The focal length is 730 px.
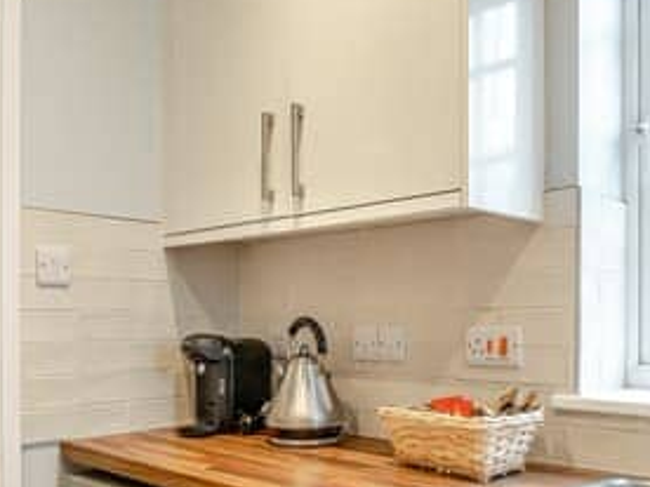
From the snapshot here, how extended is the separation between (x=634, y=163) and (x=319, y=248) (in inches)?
33.7

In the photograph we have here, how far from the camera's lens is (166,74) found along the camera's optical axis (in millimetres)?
2138

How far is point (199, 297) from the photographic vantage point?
218 cm

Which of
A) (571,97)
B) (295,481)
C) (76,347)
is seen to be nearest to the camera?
(295,481)

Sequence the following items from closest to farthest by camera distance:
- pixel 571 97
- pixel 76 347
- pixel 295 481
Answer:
pixel 295 481
pixel 571 97
pixel 76 347

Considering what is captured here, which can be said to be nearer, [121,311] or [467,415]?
[467,415]

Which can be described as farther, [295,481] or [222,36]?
[222,36]

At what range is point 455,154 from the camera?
1403mm

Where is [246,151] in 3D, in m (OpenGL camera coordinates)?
(-0.19, 0.22, -1.87)

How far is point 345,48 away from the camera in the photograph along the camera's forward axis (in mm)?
1654

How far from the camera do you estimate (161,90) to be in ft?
7.01

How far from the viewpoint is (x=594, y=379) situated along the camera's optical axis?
1.52m

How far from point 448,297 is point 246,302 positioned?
2.48ft

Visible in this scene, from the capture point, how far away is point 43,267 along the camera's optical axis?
1827 mm

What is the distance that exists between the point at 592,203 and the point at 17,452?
144 cm

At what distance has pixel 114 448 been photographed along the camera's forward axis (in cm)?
169

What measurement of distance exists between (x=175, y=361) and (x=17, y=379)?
1.53ft

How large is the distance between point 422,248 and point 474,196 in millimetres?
448

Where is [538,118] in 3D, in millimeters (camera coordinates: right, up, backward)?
(461, 261, -1595)

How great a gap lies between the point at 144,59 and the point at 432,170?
1037 millimetres

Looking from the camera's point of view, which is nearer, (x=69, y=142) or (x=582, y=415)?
(x=582, y=415)

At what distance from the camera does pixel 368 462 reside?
153 centimetres

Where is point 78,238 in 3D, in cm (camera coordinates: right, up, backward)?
(-63, 0, -191)
